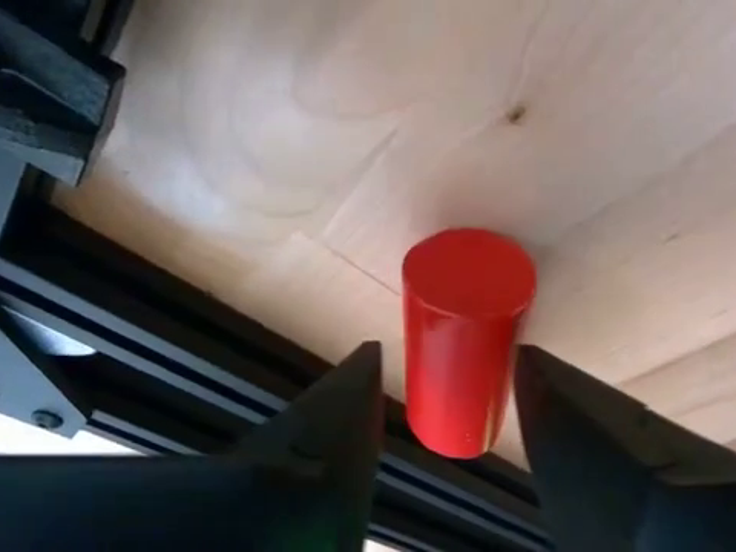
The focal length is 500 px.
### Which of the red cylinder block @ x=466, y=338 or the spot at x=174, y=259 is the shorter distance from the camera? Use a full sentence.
Depth-wise, of the red cylinder block @ x=466, y=338 and the spot at x=174, y=259, the nearer is the red cylinder block @ x=466, y=338.

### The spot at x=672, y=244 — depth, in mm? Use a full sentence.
The spot at x=672, y=244 sits 114 mm from the camera.

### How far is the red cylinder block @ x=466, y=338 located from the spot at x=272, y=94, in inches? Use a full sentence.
The straight-line distance between the red cylinder block @ x=466, y=338 and the spot at x=272, y=94 is 2.5 in.

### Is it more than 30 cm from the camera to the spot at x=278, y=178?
nope

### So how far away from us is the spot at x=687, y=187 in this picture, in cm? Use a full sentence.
From where the picture was taken, the spot at x=687, y=187 is about 10.3 cm away.

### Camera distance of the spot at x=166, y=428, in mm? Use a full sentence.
From the viewpoint of this photo, the spot at x=166, y=428 is 177 mm away.

